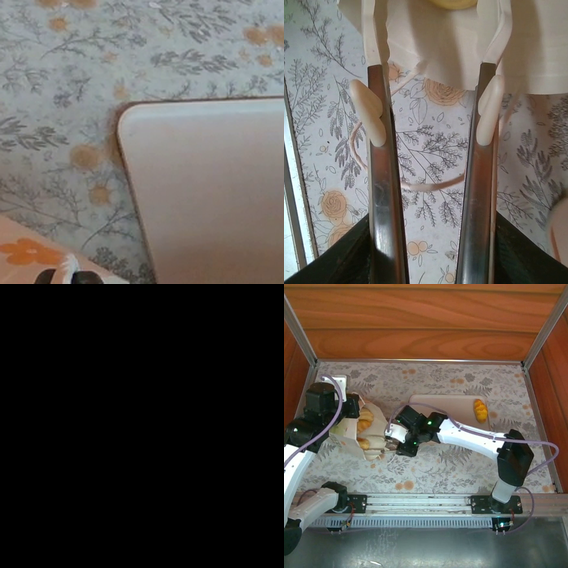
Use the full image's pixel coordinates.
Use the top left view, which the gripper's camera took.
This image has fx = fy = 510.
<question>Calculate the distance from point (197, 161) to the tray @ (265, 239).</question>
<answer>about 3.7 inches</answer>
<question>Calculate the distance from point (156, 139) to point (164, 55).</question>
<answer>about 4.6 inches</answer>
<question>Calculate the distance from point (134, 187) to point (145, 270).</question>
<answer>about 2.9 inches</answer>
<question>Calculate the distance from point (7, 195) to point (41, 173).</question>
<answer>about 1.5 inches</answer>
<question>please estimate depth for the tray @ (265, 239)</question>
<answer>about 19.5 inches</answer>
